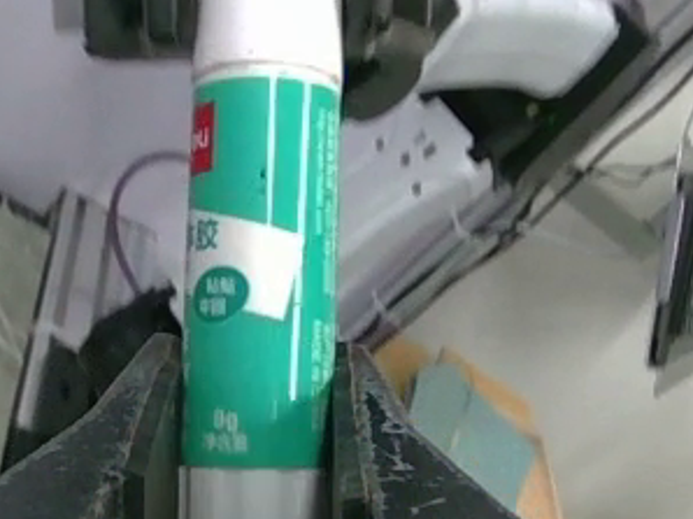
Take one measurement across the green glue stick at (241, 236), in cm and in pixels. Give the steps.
Physical size ≈ 1.8 cm
Edges: (190, 236), (337, 238)
Size in pixels = √((337 - 190)² + (238 - 236)²) = 147 px
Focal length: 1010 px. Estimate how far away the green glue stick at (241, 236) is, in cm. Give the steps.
Depth = focal length × physical size / size in pixels = 1010 × 1.8 / 147 = 12.4 cm
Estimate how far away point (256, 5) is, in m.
0.121
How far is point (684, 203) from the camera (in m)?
0.733
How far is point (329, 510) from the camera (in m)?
0.084
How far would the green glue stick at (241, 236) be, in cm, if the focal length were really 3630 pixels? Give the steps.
Depth = focal length × physical size / size in pixels = 3630 × 1.8 / 147 = 44.4 cm
